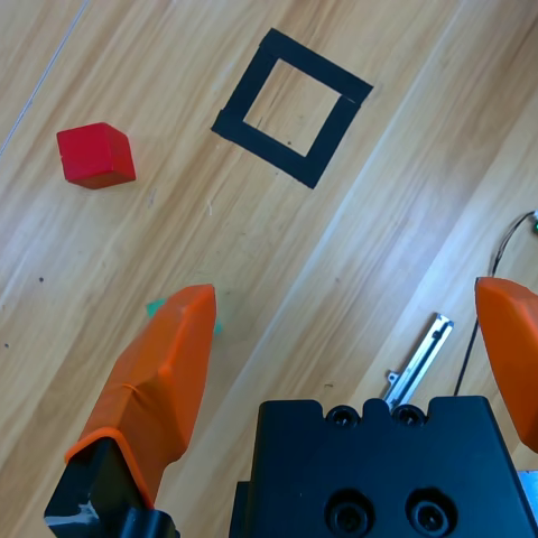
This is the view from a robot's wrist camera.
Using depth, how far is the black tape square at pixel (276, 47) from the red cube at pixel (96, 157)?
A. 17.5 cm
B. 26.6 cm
A. 17.5 cm
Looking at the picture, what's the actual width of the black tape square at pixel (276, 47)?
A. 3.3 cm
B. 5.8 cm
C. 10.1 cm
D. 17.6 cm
C. 10.1 cm
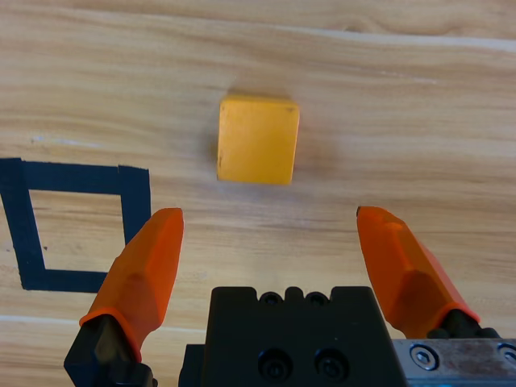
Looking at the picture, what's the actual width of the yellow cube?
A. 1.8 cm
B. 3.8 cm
B. 3.8 cm
